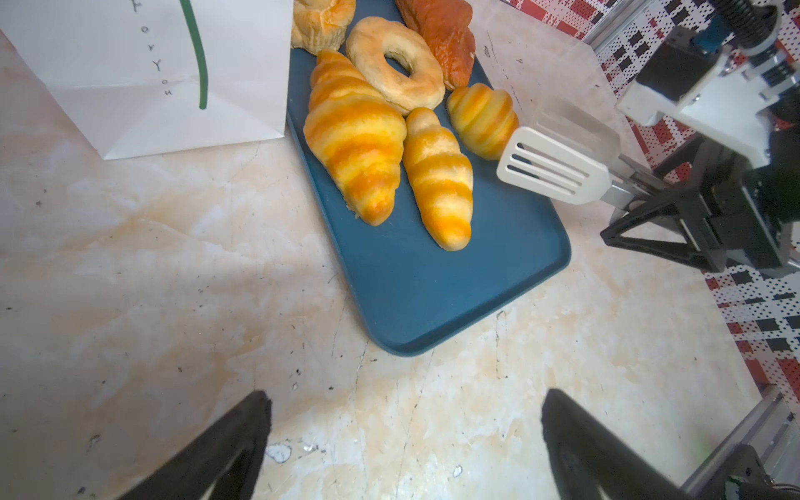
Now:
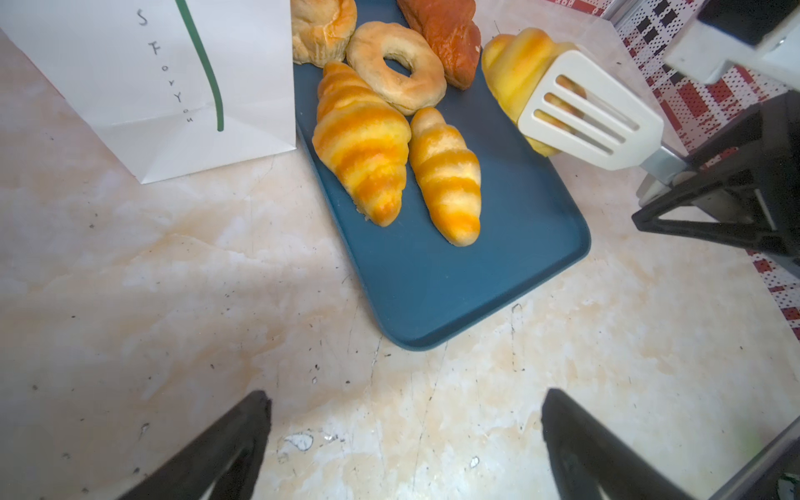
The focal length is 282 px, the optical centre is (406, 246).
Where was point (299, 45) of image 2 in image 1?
[294, 28]
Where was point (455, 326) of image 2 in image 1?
[443, 332]
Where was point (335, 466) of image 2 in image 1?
[315, 479]
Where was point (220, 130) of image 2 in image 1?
[202, 108]
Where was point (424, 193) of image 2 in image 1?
[417, 194]
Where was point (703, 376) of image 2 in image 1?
[664, 385]
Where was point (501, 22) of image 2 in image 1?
[492, 32]
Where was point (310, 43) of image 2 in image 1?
[305, 27]
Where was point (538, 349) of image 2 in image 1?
[520, 356]
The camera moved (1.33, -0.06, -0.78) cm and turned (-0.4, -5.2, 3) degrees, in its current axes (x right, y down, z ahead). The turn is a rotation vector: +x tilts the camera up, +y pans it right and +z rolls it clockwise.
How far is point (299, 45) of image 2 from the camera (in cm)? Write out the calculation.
In image 1: (294, 28)
Lens distortion: small, but non-square pixels can throw off triangulation
Depth ≈ 25.5 cm
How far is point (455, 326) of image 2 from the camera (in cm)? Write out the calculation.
In image 1: (443, 332)
Lens distortion: small
Corrected for the turn = (443, 332) rotated by (0.4, 5.2, -3) degrees = (474, 329)
Disparity in x = 474 − 455 = 19 px
Pixels from centre = 474 − 406 = 68 px
Depth = (focal length × move right − pixels from centre × move ahead) ÷ disparity = (282 × 1.33 − 68 × (-0.78)) ÷ 19 = (375.06 − (-53.04)) ÷ 19 = 428.1 ÷ 19 = 22.5 cm
